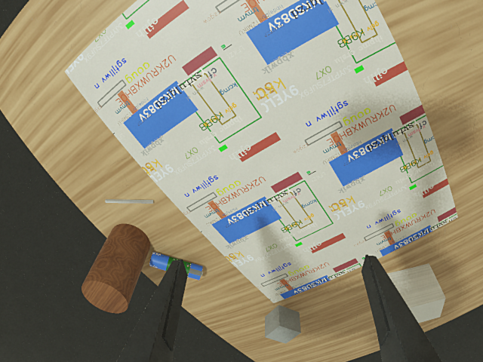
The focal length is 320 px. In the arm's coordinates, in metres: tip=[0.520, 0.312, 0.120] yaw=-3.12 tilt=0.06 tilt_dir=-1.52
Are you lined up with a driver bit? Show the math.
Driver bit: pixel (129, 201)
Where the gripper would land: (271, 155)
Error right in the image ≈ -0.123 m
Error up in the image ≈ -0.037 m
Image right, in the arm's axes = (cos(yaw), sin(yaw)) = (cos(-3.12), sin(-3.12)) = (-1.000, -0.022)
Image up, in the arm's axes = (-sin(yaw), cos(yaw)) = (0.022, -1.000)
Move = error right × image right + error up × image up = -0.123 × (-1.000, -0.022) + (-0.037) × (0.022, -1.000) = (0.122, 0.040) m
Goal = tip + move = (0.520, 0.312) + (0.122, 0.040) = (0.642, 0.352) m
Distance to move = √(0.122² + 0.040²) = 0.128 m
Lined up (within 0.02 m)? 0.128 ≥ 0.02, so no
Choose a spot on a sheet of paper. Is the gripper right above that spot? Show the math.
Sheet of paper: pixel (273, 130)
Where the gripper would land: (271, 155)
Error right in the image ≈ 0.001 m
Error up in the image ≈ 0.021 m
Image right, in the arm's axes = (cos(yaw), sin(yaw)) = (cos(-3.12), sin(-3.12)) = (-1.000, -0.022)
Image up, in the arm's axes = (-sin(yaw), cos(yaw)) = (0.022, -1.000)
Move = error right × image right + error up × image up = 0.001 × (-1.000, -0.022) + 0.021 × (0.022, -1.000) = (-0.001, -0.021) m
Goal = tip + move = (0.520, 0.312) + (-0.001, -0.021) = (0.519, 0.291) m
Distance to move = √((-0.001)² + (-0.021)²) = 0.021 m
Lined up (within 0.02 m)? 0.021 ≥ 0.02, so no
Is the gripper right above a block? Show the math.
Block: pixel (282, 324)
Where the gripper would land: (271, 155)
Error right in the image ≈ 0.006 m
Error up in the image ≈ -0.181 m
Image right, in the arm's axes = (cos(yaw), sin(yaw)) = (cos(-3.12), sin(-3.12)) = (-1.000, -0.022)
Image up, in the arm's axes = (-sin(yaw), cos(yaw)) = (0.022, -1.000)
Move = error right × image right + error up × image up = 0.006 × (-1.000, -0.022) + (-0.181) × (0.022, -1.000) = (-0.010, 0.181) m
Goal = tip + move = (0.520, 0.312) + (-0.010, 0.181) = (0.510, 0.493) m
Distance to move = √((-0.010)² + 0.181²) = 0.181 m
Lined up (within 0.02 m)? 0.181 ≥ 0.02, so no
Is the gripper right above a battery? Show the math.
Battery: pixel (166, 260)
Where the gripper would land: (271, 155)
Error right in the image ≈ -0.101 m
Error up in the image ≈ -0.100 m
Image right, in the arm's axes = (cos(yaw), sin(yaw)) = (cos(-3.12), sin(-3.12)) = (-1.000, -0.022)
Image up, in the arm's axes = (-sin(yaw), cos(yaw)) = (0.022, -1.000)
Move = error right × image right + error up × image up = -0.101 × (-1.000, -0.022) + (-0.100) × (0.022, -1.000) = (0.099, 0.102) m
Goal = tip + move = (0.520, 0.312) + (0.099, 0.102) = (0.619, 0.414) m
Distance to move = √(0.099² + 0.102²) = 0.142 m
Lined up (within 0.02 m)? 0.142 ≥ 0.02, so no
